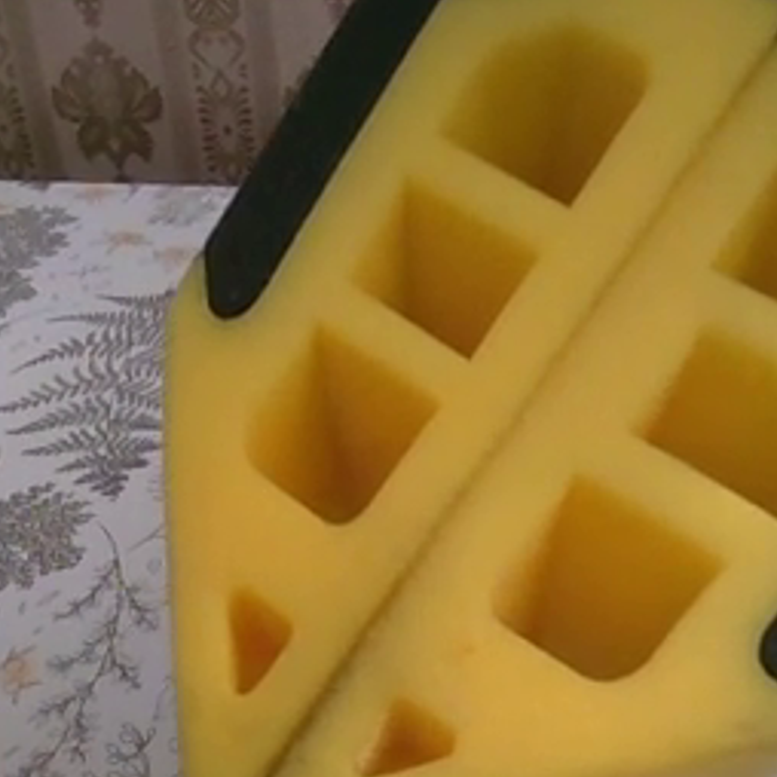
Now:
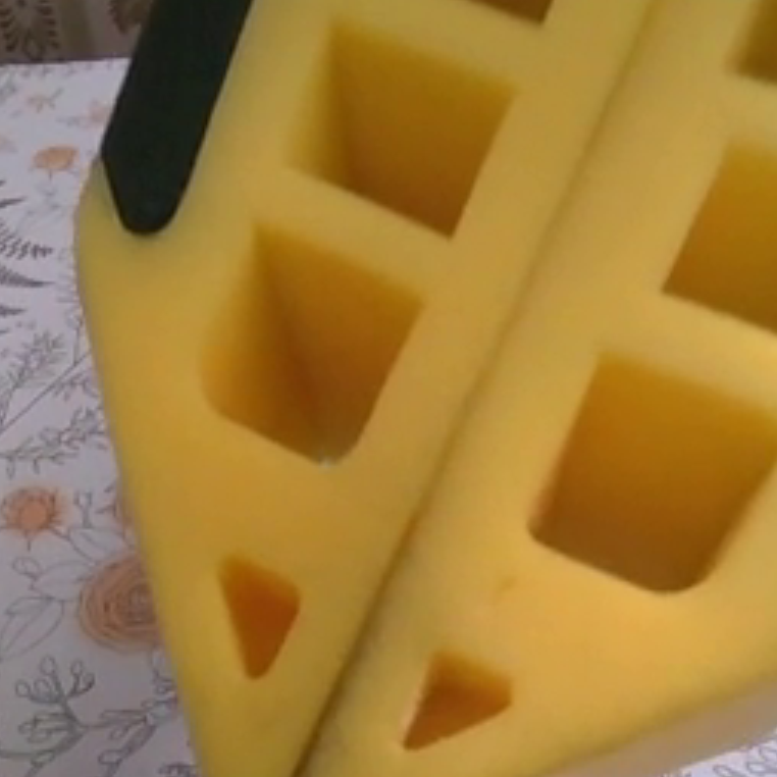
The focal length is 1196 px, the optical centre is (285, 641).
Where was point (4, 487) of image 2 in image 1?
hidden
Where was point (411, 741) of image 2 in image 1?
moved
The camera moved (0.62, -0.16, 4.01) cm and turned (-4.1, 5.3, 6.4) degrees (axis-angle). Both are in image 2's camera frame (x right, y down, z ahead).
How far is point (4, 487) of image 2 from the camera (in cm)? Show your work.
Same point in image 1: hidden, so can't triangulate
Depth by eye ≈ 37.7 cm
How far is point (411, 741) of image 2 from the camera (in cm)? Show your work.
Same point in image 1: it moved, so can't triangulate
Depth by eye ≈ 6.6 cm
